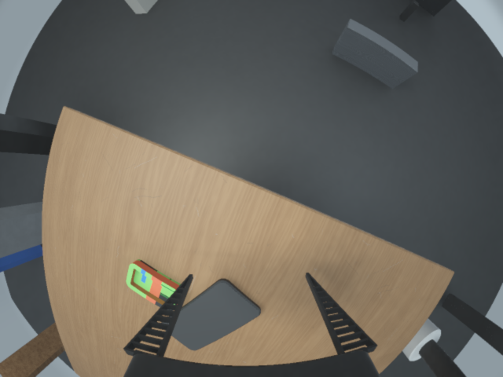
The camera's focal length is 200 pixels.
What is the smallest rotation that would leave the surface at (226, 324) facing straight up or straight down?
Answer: 0°
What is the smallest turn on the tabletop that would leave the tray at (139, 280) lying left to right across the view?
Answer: 26°
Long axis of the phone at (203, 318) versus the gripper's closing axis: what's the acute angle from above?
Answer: 43°
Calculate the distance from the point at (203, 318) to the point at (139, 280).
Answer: 97 millimeters
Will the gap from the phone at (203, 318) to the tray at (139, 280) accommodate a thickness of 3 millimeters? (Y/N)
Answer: Y
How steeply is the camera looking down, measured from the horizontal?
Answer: 86°
